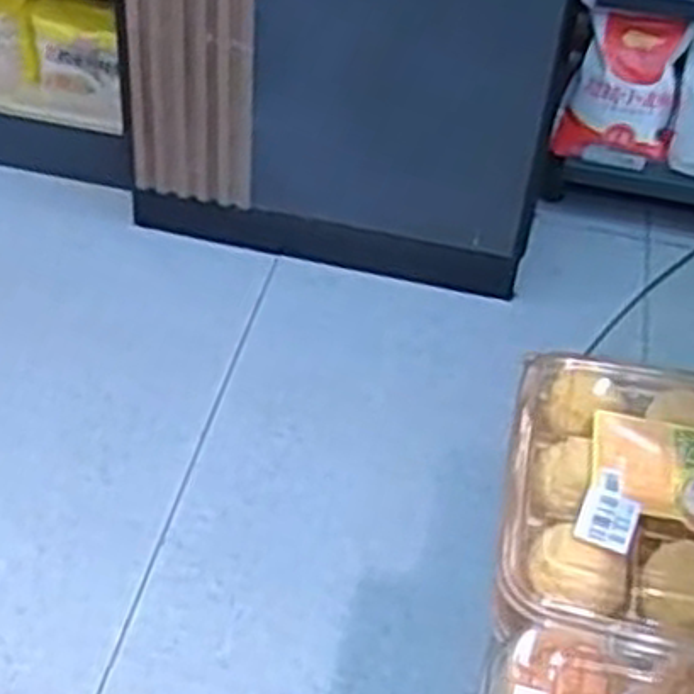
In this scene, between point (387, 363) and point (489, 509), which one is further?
point (387, 363)

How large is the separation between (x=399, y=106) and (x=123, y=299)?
1.719ft

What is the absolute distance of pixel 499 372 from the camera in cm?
170.3

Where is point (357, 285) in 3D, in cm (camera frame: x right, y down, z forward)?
(1.6, -9.8, 182.2)

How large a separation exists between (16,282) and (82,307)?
109mm

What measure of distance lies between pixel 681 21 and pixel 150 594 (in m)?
1.110

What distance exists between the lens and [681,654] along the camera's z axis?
0.638m

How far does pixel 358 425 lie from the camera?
1.632m

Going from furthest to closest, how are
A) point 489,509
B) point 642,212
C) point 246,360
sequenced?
point 642,212
point 246,360
point 489,509

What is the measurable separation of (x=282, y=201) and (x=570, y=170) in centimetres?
47.8

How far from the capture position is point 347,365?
1721 mm

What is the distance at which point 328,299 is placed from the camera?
1.810m

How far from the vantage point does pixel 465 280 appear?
1788 millimetres

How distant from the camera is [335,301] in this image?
5.940 feet

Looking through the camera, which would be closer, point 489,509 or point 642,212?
point 489,509

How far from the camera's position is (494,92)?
1.697 meters

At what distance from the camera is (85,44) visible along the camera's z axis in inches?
69.81

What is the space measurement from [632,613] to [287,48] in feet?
4.309

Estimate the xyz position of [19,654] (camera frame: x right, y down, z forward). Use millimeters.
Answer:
(-385, 358, 1373)

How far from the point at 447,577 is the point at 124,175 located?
85.7cm

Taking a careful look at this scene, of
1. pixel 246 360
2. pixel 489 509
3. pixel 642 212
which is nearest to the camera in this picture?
pixel 489 509

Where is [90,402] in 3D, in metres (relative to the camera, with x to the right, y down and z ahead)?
(-0.362, 0.079, 1.619)

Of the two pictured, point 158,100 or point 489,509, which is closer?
point 489,509
